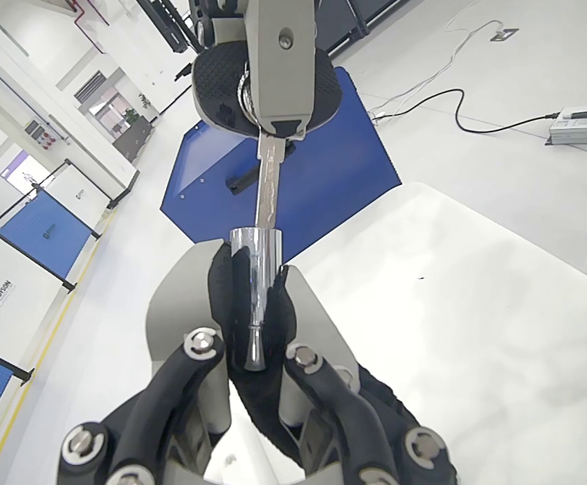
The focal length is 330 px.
What depth would a depth sensor at the camera report for the lock at (258, 278)? Give it in m. A rough figure will do.
Answer: About 0.1 m.
Would the silver key at (270, 188) be more than 0.3 m from the camera in this shot? (yes/no)
Answer: No.
For my depth test, please say which of pixel (38, 155) and pixel (342, 35) is the farther object.
Answer: Pixel (38, 155).
which of pixel (471, 438) and pixel (239, 299) does the camera see from farther away
Answer: Pixel (471, 438).
distance the lock at (258, 278) and pixel (342, 35)
Give it in m. A rough figure will do.
Answer: About 4.4 m.
Identify the one closer to the camera: pixel (479, 11) or pixel (545, 53).
Answer: Pixel (545, 53).
How long would a straight line from the silver key at (270, 188) to pixel (471, 438) be? Give it in m. A rough figure will do.
Answer: About 0.3 m.
Distance, pixel (545, 53) to pixel (239, 299)? Give it in m. A rough figure will do.
Answer: About 2.3 m.
